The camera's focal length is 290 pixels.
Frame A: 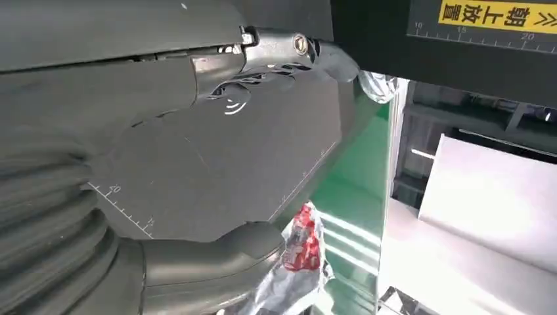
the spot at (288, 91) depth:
32.8 cm
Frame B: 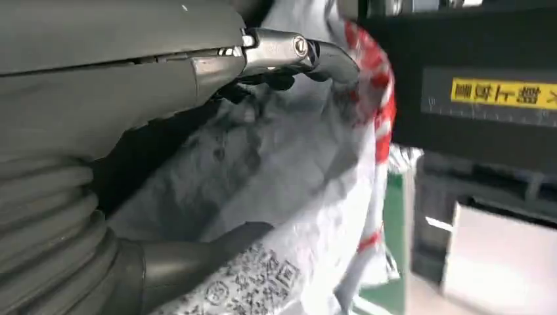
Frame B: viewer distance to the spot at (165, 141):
18.8 cm
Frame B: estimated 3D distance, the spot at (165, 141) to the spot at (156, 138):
0.6 cm
